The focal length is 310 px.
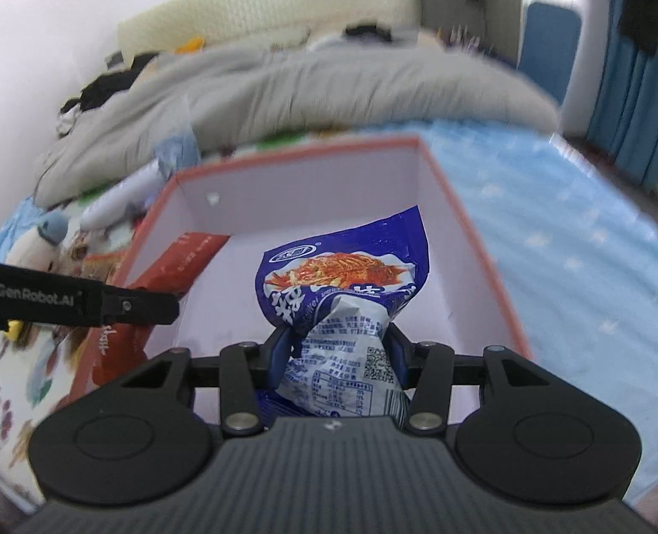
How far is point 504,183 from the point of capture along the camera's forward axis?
42.5 centimetres

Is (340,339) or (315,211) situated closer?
(340,339)

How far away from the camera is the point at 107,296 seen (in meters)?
0.10

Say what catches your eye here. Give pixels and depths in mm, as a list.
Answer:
- blue packet [342, 287]: 138 mm

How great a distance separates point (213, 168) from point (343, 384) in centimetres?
32.6

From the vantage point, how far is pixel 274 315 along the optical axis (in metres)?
0.14

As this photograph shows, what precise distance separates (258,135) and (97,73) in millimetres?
1955

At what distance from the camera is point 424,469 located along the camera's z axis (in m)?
0.04

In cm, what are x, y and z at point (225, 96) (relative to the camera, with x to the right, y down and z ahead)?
(-21.9, -35.3, 55.9)

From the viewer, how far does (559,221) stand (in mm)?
359

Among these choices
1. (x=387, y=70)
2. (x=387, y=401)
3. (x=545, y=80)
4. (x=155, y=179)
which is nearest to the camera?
(x=387, y=401)

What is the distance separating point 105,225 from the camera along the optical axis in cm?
47.7

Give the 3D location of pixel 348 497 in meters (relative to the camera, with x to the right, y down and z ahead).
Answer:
(0.003, 0.036, 0.039)

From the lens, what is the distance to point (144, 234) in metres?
0.28

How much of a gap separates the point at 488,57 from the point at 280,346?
6.258 feet

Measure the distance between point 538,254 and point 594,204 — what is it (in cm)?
20.5

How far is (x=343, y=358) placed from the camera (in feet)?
0.34

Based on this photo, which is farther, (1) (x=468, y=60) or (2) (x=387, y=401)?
(1) (x=468, y=60)
